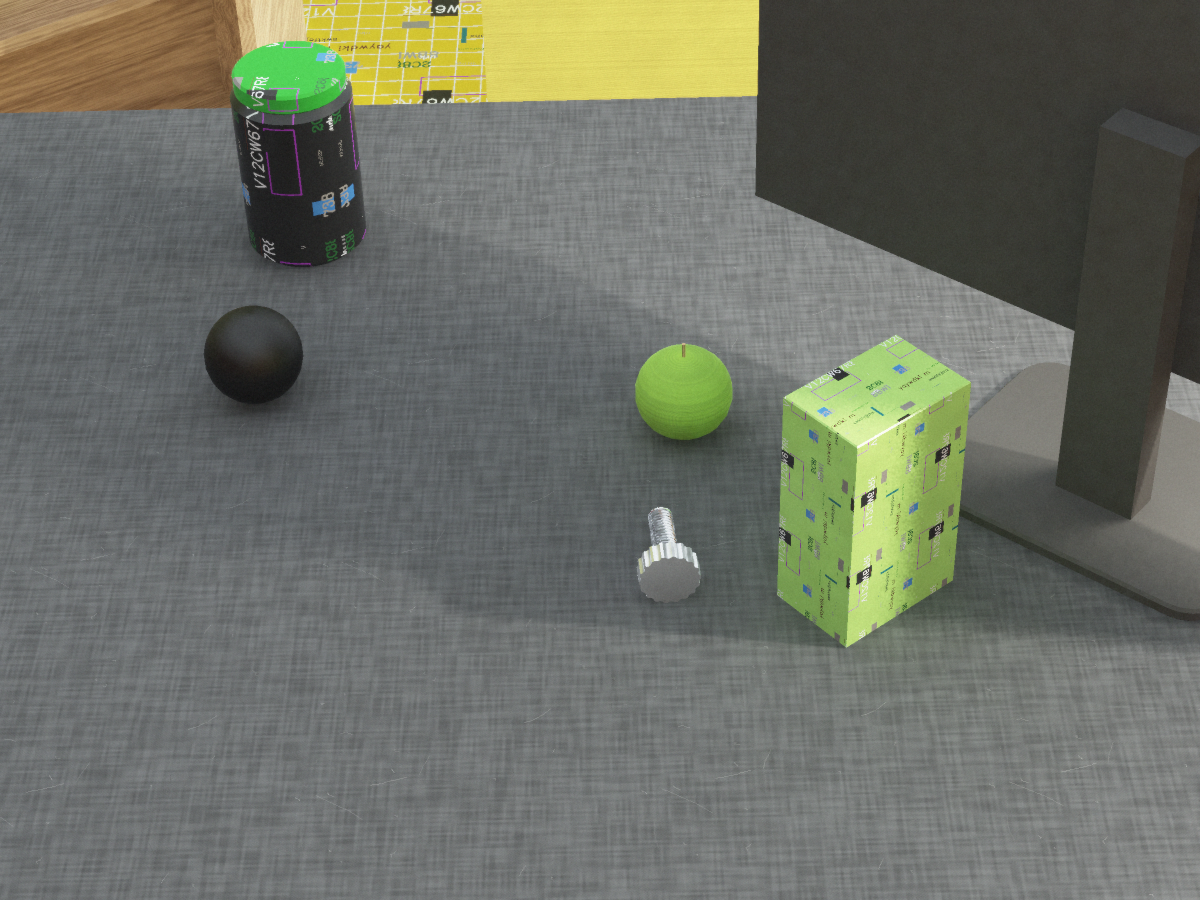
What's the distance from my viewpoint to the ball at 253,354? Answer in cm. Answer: 163 centimetres
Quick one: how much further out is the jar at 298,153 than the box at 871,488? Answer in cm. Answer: 32 centimetres
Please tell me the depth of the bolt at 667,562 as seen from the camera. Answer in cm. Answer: 149 centimetres
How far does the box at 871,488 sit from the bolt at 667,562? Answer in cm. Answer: 15 centimetres
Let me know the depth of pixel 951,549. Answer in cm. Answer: 150 centimetres
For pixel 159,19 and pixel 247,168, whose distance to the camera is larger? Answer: pixel 159,19
